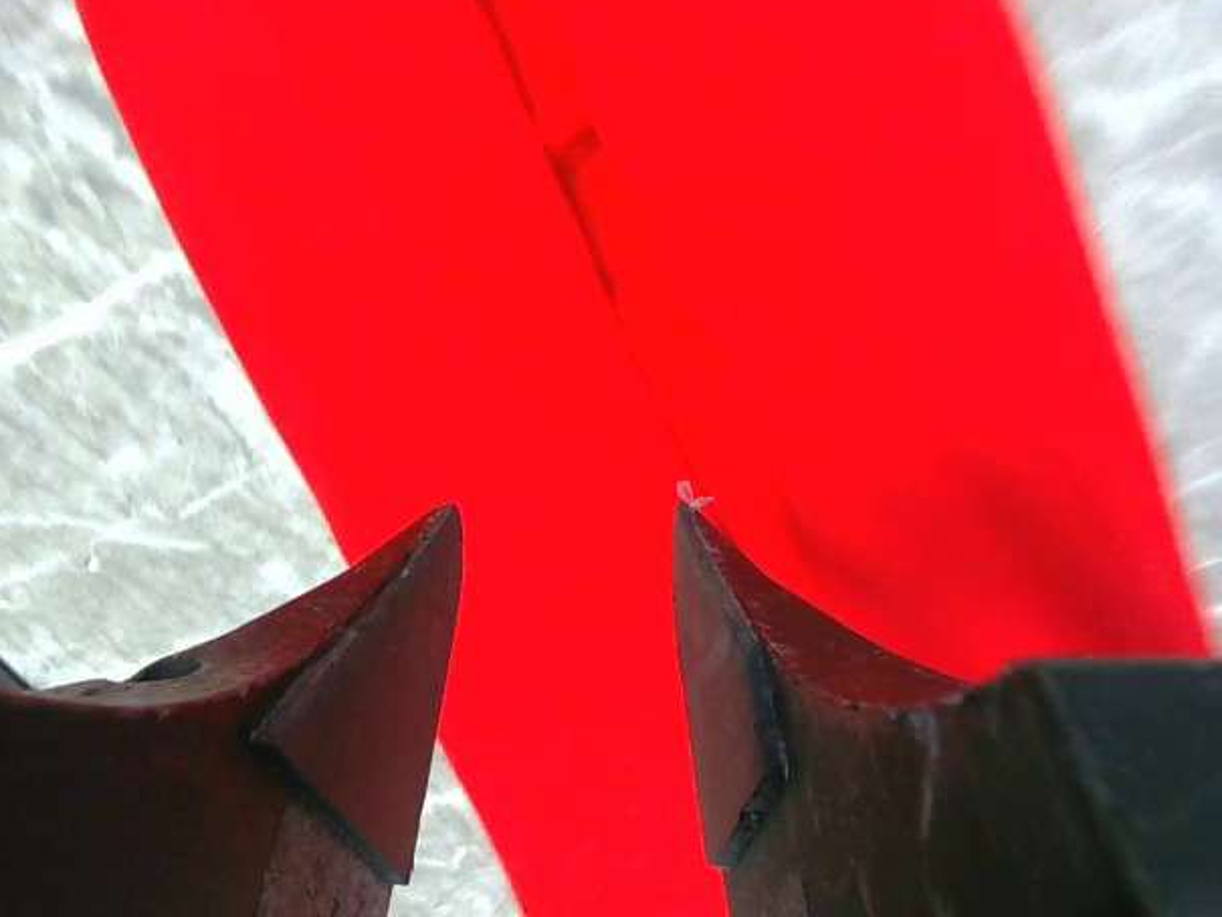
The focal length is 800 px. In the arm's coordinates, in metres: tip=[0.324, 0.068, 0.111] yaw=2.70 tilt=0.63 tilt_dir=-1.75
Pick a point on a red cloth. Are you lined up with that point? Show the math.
Red cloth: at (851, 332)
Going straight down, the gripper lands at: (635, 408)
Offset right in the image ≈ 0.060 m
Offset up in the image ≈ 0.025 m
Image right, in the arm's axes = (cos(yaw), sin(yaw)) = (cos(2.70), sin(2.70)) = (-0.904, 0.427)
Image up, in the arm's axes = (-sin(yaw), cos(yaw)) = (-0.427, -0.904)
Move = offset right · image right + offset up · image up = 0.060 · (-0.904, 0.427) + 0.025 · (-0.427, -0.904) = (-0.065, 0.003) m
Target = tip + move = (0.324, 0.068) + (-0.065, 0.003) = (0.259, 0.071) m
Distance to move = √((-0.065)² + 0.003²) = 0.065 m
Lined up (within 0.02 m)? 0.065 ≥ 0.02, so no
